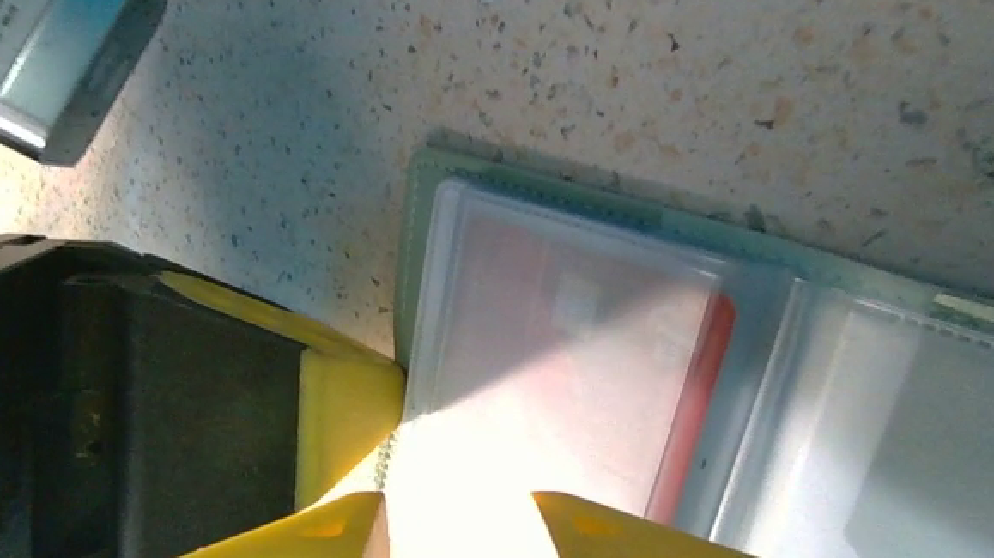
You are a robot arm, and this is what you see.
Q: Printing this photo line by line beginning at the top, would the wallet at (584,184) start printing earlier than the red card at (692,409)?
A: yes
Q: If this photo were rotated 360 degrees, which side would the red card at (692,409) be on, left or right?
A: right
